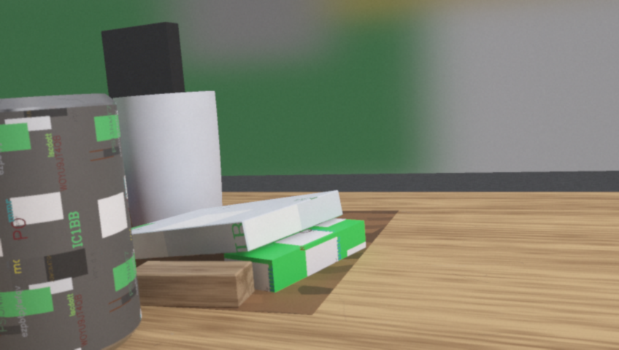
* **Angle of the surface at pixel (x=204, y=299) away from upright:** 0°
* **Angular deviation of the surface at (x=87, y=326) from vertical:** 0°
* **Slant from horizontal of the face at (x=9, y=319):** 90°
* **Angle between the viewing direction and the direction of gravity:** 82°
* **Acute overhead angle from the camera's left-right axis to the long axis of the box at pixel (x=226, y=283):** 14°
